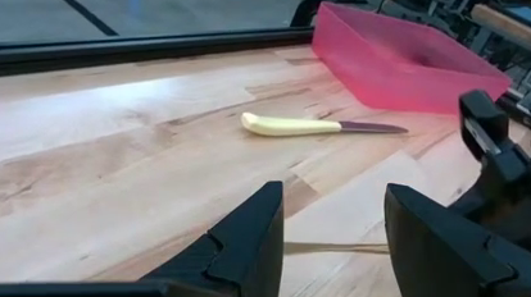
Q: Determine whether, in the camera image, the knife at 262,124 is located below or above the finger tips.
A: In the camera image, the knife at 262,124 is above the finger tips.
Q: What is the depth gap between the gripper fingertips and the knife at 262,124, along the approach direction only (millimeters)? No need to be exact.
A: Along where the gripper points, the separation between its tips and the knife at 262,124 is 252 mm.
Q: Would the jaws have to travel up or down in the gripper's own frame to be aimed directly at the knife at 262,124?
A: For pointing at the knife at 262,124, the required vertical shift in the gripper's frame is down.
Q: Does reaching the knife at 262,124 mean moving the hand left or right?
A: From the hand's current position, the knife at 262,124 is to the left.
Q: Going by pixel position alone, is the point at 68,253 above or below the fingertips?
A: The point at 68,253 appears below the fingertips in the camera image.
